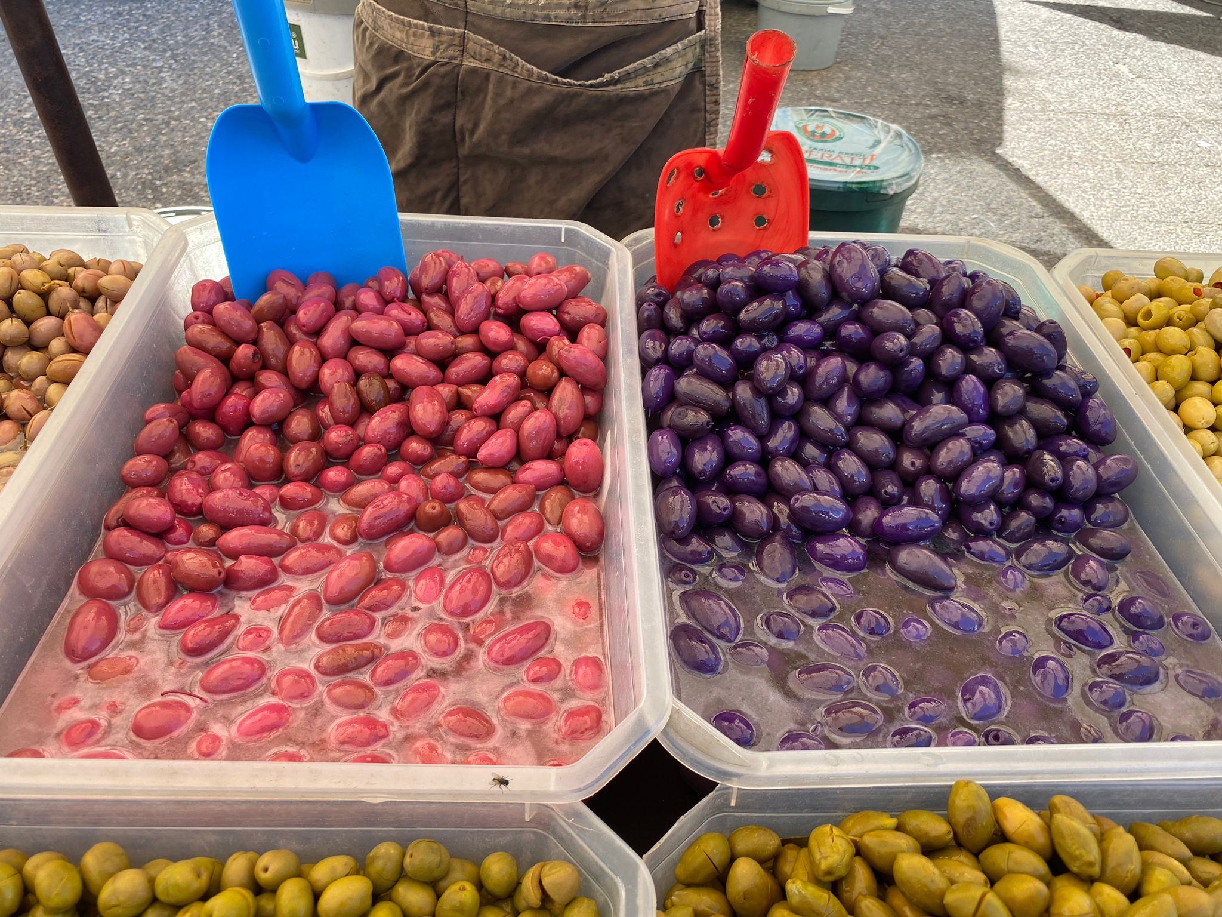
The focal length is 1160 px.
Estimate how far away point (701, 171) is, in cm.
79.7
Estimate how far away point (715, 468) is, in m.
0.684
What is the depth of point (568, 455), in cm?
69.1
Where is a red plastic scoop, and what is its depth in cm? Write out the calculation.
Location: (737, 176)
Edge pixels: (671, 286), (796, 46)
Size in the image = √((796 − 671)² + (286 − 46)²) = 271 px
Actual size ≈ 18.8 cm
Distance from the camera = focal length × actual size ÷ size in the image = 1160 × 18.8 ÷ 271 = 80.5 cm
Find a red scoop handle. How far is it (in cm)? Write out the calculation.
Location: (756, 99)
Edge pixels: (724, 184), (778, 32)
Size in the image = √((778 − 724)² + (184 − 32)²) = 161 px
Actual size ≈ 9.9 cm
Distance from the camera = focal length × actual size ÷ size in the image = 1160 × 9.9 ÷ 161 = 71.3 cm
